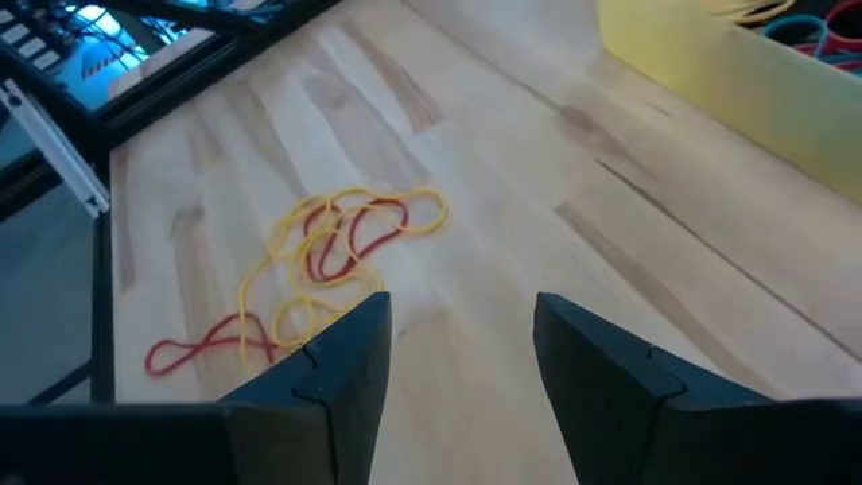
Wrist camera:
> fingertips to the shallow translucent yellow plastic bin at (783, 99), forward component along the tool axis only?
0.132 m ahead.
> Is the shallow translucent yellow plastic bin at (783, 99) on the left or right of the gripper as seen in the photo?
From what I can see, right.
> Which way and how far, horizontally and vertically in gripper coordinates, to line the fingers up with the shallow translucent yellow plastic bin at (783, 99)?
You'd move 0.165 m right and 0.046 m up.
